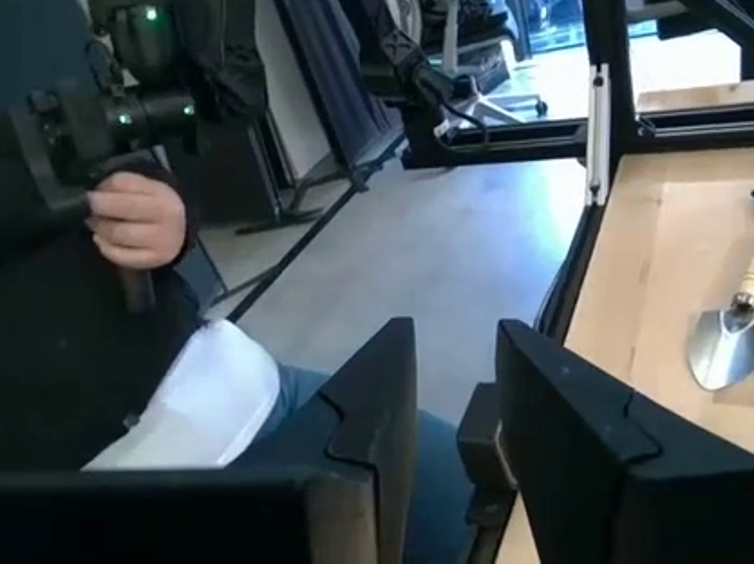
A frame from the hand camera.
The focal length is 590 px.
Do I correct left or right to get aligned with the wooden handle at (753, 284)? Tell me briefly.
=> Going by the photo, right.
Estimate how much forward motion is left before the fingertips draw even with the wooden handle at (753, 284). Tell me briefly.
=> Approximately 29.1 cm.
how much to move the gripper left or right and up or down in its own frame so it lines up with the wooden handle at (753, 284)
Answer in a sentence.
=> The gripper should go 24.1 cm to the right and 12.5 cm down.
